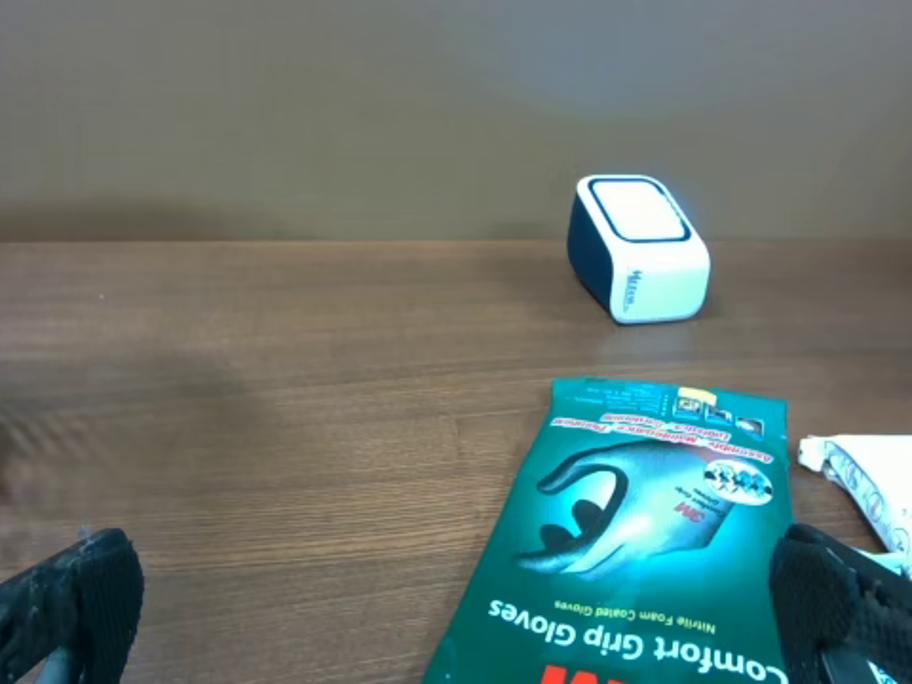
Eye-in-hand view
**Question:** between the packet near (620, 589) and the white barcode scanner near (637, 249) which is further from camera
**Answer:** The farther one is the white barcode scanner.

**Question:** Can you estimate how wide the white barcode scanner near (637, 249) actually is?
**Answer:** That'd be about 11.4 cm.

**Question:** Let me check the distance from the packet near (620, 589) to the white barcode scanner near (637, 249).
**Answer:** The distance is about 29.1 cm.

